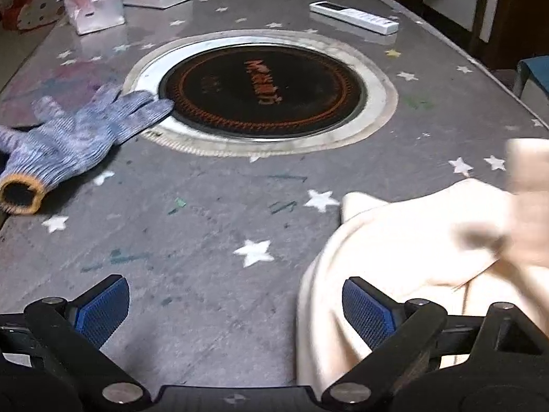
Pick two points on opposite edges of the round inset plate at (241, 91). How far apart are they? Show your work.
Real size ≈ 23.0 cm
Opposite edges: (159, 91), (364, 91)
Size in pixels = 364 - 159 = 205 px
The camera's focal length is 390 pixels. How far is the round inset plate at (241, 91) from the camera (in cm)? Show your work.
Distance from the camera = focal length · real size / size in pixels = 390 · 23.0 / 205 = 43.8 cm
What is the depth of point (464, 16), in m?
2.160
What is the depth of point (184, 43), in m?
0.531
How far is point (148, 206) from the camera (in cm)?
28.4
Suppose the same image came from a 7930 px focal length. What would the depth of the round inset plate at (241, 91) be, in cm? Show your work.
Distance from the camera = focal length · real size / size in pixels = 7930 · 23.0 / 205 = 889.7 cm
